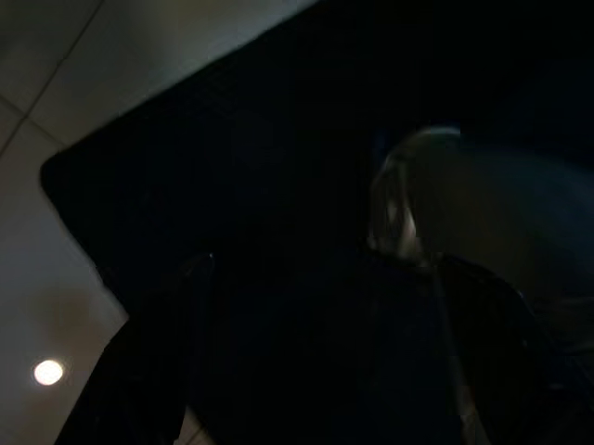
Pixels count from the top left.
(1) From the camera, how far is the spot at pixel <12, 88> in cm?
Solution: Close to 55.8 cm.
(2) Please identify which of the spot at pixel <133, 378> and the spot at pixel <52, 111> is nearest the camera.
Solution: I'd say the spot at pixel <133, 378>.
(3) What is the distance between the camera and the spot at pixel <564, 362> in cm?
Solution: 6.6 cm.
